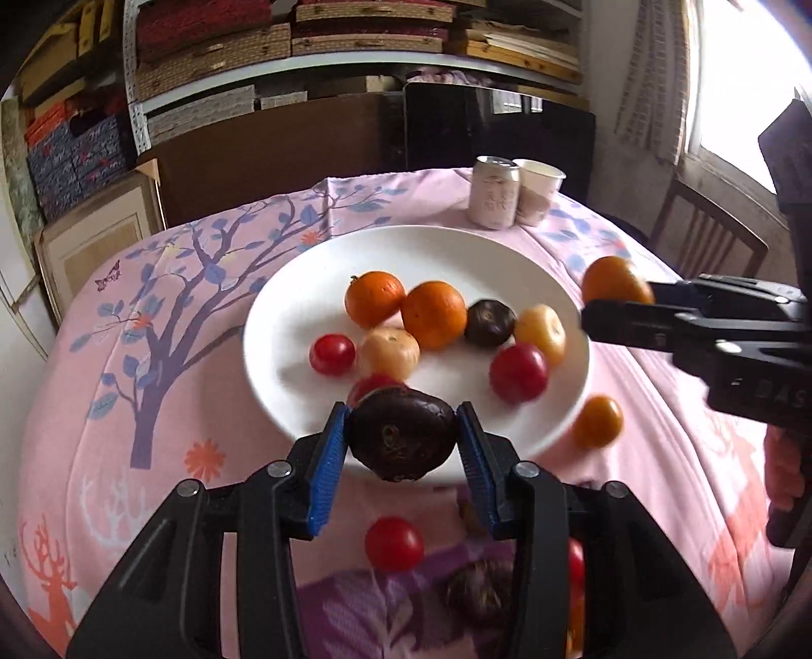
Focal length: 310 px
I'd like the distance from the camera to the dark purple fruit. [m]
0.110 metres

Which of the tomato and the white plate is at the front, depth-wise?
The tomato

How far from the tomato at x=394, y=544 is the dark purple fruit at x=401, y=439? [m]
0.061 metres

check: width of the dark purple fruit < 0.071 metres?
Yes

